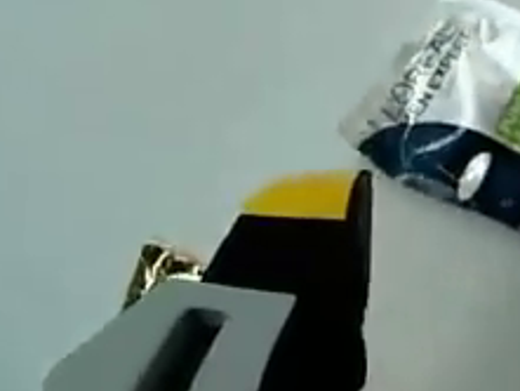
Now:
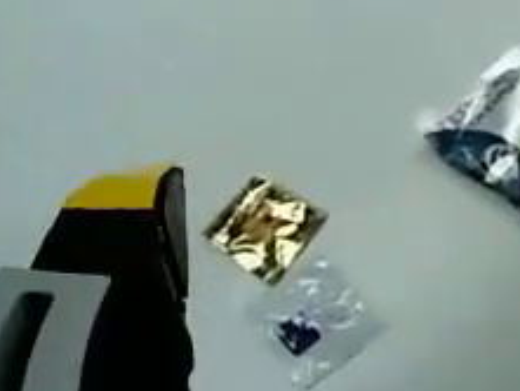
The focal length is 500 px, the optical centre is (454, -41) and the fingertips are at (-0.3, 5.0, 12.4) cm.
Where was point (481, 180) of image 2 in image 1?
[453, 198]
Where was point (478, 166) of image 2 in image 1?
[445, 177]
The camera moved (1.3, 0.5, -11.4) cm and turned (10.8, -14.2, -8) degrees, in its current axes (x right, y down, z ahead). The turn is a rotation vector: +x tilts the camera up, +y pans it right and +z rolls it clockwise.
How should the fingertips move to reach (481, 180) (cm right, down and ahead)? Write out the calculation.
Same point in image 1: (453, 198)
Lens distortion: large, but it has little effect on this depth
Without the rotation = (453, 198) rotated by (-10.8, 14.2, 8) degrees = (541, 341)
Shift in y = 341 - 180 = 161 px
Pixels from centre = 341 - (-41) = 382 px
Depth = (focal length * move down - pixels from centre * move ahead) / shift = (500 * 0.5 - 382 * (-11.4)) / 161 = (250 - (-4354.8)) / 161 = 4604.8 / 161 = 28.6 cm
Right of the camera ≈ 1.6 cm
Down from the camera ≈ 13.5 cm
Offset = (right, down, depth) - fingertips = (1.6, 13.5, 28.6) - (-0.3, 5.0, 12.4) = (1.9, 8.5, 16.2) cm
Would closing now pinch that exact spot? no
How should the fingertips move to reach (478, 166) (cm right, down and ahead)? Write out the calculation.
Same point in image 1: (445, 177)
Lens distortion: large, but it has little effect on this depth
Without the rotation = (445, 177) rotated by (-10.8, 14.2, 8) degrees = (535, 312)
Shift in y = 312 - 166 = 146 px
Pixels from centre = 312 - (-41) = 353 px
Depth = (focal length * move down - pixels from centre * move ahead) / shift = (500 * 0.5 - 353 * (-11.4)) / 146 = (250 - (-4024.2)) / 146 = 4274.2 / 146 = 29.3 cm
Right of the camera ≈ 1.5 cm
Down from the camera ≈ 12.8 cm
Offset = (right, down, depth) - fingertips = (1.5, 12.8, 29.3) - (-0.3, 5.0, 12.4) = (1.8, 7.8, 16.9) cm
Would closing now pinch that exact spot? no
